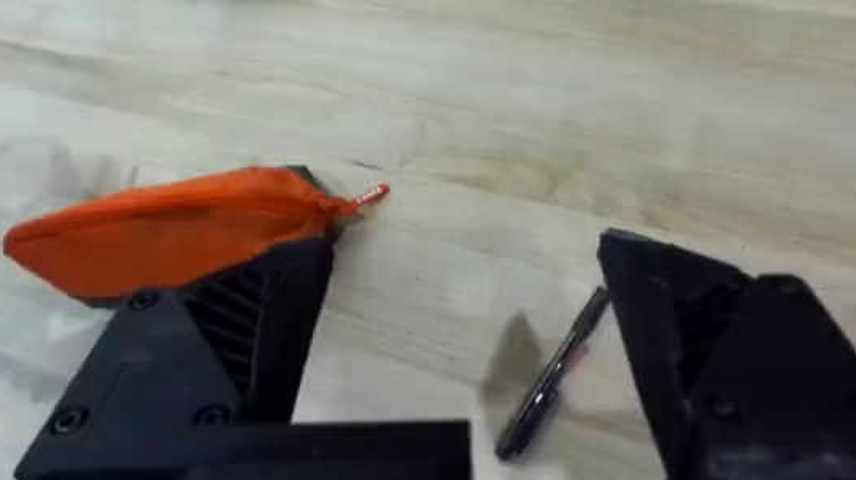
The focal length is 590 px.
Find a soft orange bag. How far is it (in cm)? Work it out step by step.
Position in the image: (149, 237)
Endpoints: (19, 262), (384, 194)
Size in the image = √((384 − 19)² + (262 − 194)²) = 371 px
Real size ≈ 26.5 cm
Distance from the camera = focal length × real size / size in the image = 590 × 26.5 / 371 = 42.1 cm
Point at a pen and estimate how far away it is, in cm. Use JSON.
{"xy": [542, 397], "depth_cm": 37.9}
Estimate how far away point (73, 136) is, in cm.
55.3
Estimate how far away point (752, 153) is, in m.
0.402
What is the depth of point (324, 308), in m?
0.440
